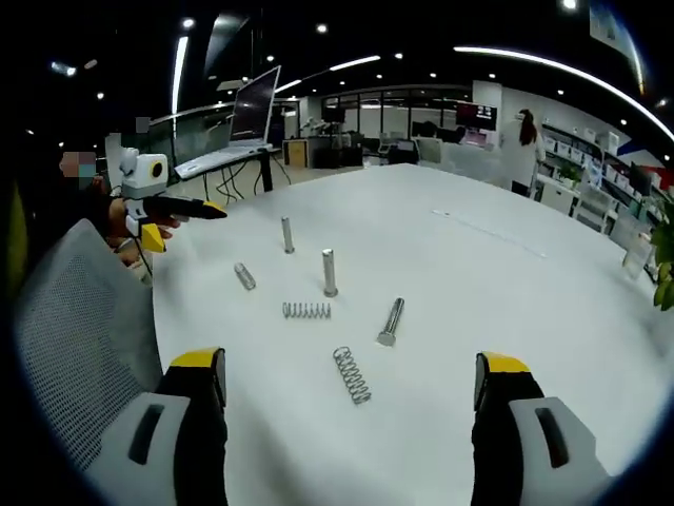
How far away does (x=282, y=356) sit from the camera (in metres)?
0.190

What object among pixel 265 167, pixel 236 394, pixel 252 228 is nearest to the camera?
pixel 236 394

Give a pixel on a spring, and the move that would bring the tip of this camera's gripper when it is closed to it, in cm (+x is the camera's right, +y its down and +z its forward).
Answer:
[353, 373], offset (0.2, 4.0, 5.1)

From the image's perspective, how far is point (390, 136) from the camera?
548.1 cm

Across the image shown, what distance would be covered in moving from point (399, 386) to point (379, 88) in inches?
268.25

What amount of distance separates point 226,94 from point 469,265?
695.2 centimetres

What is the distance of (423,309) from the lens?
0.786 feet

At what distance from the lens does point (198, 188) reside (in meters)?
3.644

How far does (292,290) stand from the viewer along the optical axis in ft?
0.892

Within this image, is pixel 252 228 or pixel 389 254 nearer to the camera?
pixel 389 254

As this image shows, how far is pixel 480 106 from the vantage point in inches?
87.64

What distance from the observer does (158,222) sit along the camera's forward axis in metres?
0.254

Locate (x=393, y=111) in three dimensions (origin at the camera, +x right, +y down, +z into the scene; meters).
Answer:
(1.311, -4.060, 5.146)

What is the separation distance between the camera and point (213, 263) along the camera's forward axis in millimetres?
325

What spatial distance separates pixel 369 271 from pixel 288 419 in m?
0.213

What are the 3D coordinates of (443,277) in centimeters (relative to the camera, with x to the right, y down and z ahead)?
(13.5, 2.8, 28.7)

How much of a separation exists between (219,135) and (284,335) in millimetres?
6582
